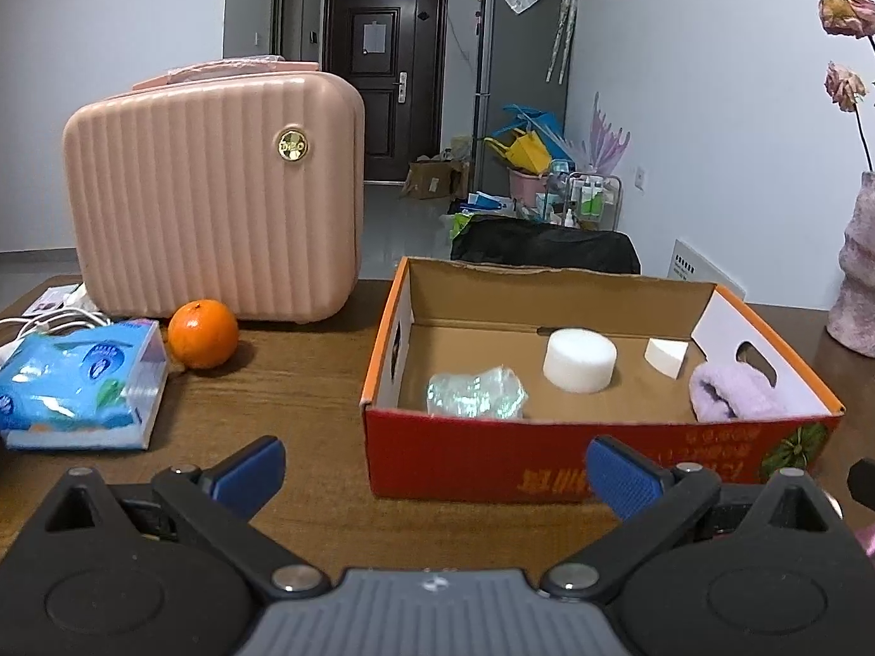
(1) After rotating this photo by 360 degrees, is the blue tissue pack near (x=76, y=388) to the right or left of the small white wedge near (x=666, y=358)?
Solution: left
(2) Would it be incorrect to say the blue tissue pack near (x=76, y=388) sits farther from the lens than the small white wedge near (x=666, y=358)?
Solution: yes
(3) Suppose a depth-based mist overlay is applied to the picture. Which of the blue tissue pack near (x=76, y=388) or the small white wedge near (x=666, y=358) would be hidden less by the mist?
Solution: the blue tissue pack
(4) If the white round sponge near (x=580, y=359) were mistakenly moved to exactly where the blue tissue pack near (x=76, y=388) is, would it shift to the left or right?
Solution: left
